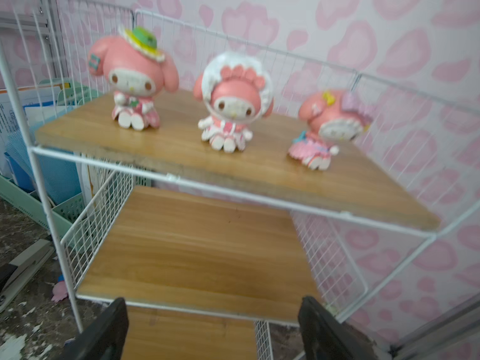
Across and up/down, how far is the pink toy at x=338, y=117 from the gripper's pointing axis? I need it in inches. It's 3.4 inches to the right and 2.5 inches up in the gripper's frame.
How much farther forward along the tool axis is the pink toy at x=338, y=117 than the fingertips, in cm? I'd say 9.3 centimetres.
